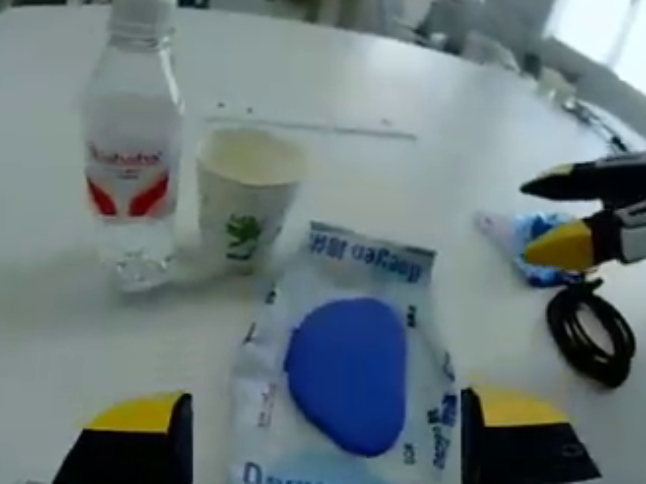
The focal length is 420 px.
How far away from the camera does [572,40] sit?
2140mm

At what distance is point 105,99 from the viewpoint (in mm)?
163

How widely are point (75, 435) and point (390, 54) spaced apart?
0.987 m

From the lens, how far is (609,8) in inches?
72.27

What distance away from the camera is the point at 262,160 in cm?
27.5

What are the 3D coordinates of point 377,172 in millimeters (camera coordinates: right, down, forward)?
(59, -75, 447)

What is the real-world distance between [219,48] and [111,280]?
542 millimetres

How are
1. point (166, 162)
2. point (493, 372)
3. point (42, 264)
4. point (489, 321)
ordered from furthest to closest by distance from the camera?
point (489, 321) > point (493, 372) > point (42, 264) > point (166, 162)

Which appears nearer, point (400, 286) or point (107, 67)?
point (107, 67)

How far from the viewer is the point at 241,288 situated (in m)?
0.277

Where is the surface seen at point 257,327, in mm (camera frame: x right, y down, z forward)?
(-38, 50, 237)

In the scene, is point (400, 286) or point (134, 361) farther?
point (400, 286)

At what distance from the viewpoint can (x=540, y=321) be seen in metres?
0.332

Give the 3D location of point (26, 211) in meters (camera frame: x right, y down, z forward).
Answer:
(-0.230, -0.021, 0.265)

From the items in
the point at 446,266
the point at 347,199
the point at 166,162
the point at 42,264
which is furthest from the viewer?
the point at 347,199

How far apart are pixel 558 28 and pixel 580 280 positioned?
268.6 cm

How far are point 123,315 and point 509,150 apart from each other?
628 mm

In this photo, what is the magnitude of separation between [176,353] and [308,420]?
84 mm

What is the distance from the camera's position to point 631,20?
1.727 metres

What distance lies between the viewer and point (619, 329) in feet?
1.095

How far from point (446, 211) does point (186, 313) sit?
0.288 meters

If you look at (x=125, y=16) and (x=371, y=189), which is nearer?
(x=125, y=16)

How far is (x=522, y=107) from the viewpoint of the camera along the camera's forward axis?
0.941 meters
